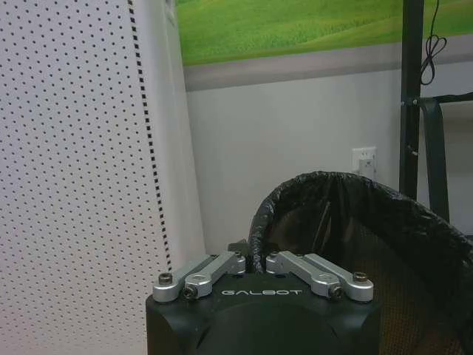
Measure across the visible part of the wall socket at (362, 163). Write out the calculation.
Real size ≈ 7.9 cm
Edges: (352, 163), (375, 163)
Size in the image = 375 - 352 = 23 px
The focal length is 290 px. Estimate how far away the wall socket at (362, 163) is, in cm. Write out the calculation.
Depth = focal length · real size / size in the image = 290 · 7.9 / 23 = 99.6 cm
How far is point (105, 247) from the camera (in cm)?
57.0
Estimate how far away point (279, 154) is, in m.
1.06
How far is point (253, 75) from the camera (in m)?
1.01
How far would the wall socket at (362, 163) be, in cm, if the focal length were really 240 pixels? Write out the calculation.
Depth = focal length · real size / size in the image = 240 · 7.9 / 23 = 82.4 cm
